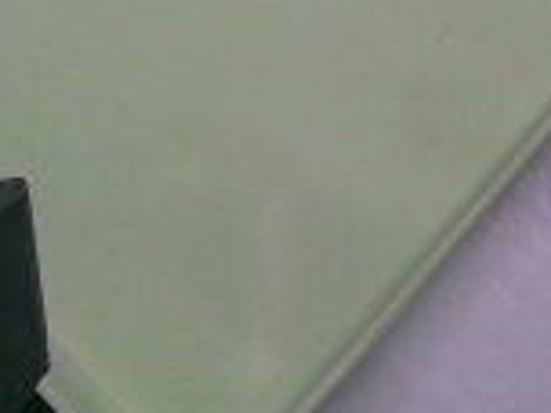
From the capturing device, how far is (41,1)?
26.2 cm

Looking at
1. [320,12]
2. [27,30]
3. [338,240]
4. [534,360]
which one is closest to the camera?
[534,360]

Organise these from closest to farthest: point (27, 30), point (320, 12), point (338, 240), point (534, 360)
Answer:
point (534, 360)
point (338, 240)
point (320, 12)
point (27, 30)

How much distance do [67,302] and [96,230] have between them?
0.021m

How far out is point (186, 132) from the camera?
226 millimetres

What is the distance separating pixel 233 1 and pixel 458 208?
0.328 ft

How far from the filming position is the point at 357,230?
0.201 m

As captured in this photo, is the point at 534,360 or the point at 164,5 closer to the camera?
the point at 534,360

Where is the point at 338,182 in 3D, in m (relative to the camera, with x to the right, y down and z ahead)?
(0.017, -0.006, 0.208)

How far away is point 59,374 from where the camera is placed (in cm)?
19.6

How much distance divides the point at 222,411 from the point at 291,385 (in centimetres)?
1.7

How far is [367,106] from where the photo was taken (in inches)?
8.55

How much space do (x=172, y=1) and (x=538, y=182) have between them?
127mm

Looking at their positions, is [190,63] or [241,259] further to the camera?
[190,63]

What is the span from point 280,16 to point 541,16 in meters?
0.078

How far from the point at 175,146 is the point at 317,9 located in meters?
0.061

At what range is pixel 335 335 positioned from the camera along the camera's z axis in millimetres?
189

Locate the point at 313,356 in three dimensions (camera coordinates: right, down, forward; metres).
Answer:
(0.010, 0.035, 0.188)

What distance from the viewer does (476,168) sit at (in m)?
0.201

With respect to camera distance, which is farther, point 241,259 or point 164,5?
point 164,5

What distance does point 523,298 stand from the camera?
0.610 ft

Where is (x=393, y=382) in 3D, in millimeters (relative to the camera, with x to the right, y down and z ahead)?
(28, 41, 184)

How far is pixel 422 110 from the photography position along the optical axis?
213 millimetres
